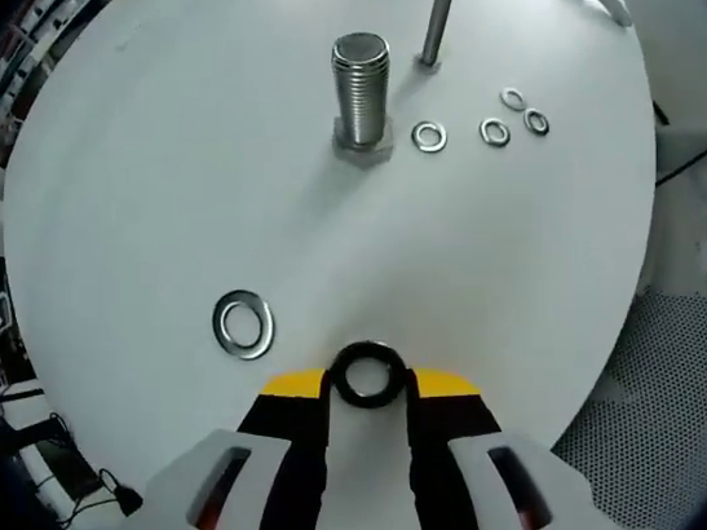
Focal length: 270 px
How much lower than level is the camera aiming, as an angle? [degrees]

approximately 85 degrees

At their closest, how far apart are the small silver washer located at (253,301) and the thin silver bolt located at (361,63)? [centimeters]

approximately 8.5 cm

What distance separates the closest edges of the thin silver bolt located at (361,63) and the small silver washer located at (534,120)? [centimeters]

approximately 9.6 cm

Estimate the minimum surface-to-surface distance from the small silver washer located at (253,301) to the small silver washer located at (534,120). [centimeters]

approximately 18.3 cm

